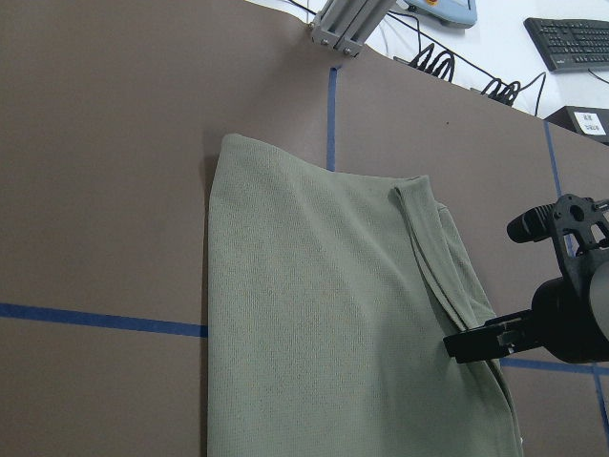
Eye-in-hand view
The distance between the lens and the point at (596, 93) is 106.7 centimetres.
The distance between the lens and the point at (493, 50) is 93.9 centimetres.
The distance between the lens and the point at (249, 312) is 40.4 centimetres.
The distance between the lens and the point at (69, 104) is 40.4 centimetres.
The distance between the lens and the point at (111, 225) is 38.2 centimetres.
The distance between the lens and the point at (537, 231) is 37.0 centimetres.
